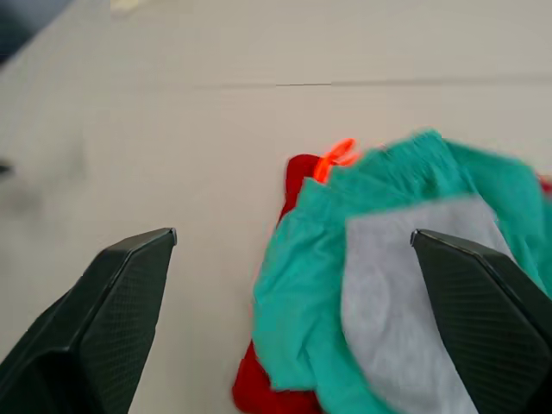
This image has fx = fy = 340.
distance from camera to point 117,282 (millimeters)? 67
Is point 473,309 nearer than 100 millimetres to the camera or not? yes
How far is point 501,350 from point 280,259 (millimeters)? 171
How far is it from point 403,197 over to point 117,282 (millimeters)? 205
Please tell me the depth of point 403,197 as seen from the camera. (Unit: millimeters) 232
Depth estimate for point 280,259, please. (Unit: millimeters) 230
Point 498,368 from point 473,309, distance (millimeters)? 12
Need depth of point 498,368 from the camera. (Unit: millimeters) 65
